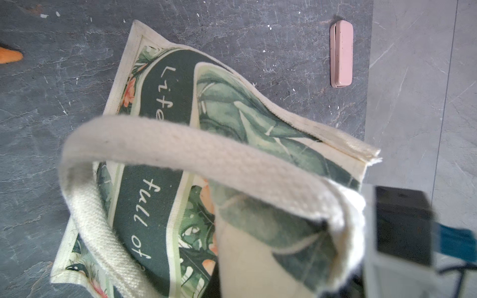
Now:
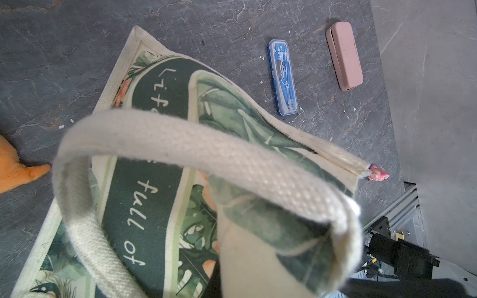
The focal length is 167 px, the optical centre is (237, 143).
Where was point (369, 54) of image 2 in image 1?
[360, 62]
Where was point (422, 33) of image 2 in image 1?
[406, 57]
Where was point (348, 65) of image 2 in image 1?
[342, 64]
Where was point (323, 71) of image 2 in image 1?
[320, 63]
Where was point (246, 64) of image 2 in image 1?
[253, 28]
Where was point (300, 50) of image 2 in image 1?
[305, 34]
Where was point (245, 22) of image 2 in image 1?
out of view
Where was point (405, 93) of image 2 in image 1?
[380, 107]
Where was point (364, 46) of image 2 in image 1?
[359, 54]
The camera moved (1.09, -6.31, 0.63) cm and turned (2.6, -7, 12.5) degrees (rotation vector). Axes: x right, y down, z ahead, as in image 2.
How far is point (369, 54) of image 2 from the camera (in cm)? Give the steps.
Match in image 1: (360, 62)
Lens distortion: small, but non-square pixels can throw off triangulation
Depth by eye ≈ 52.2 cm
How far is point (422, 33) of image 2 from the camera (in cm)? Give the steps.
Match in image 1: (406, 57)
Lens distortion: small, but non-square pixels can throw off triangulation
Depth by eye ≈ 49.8 cm
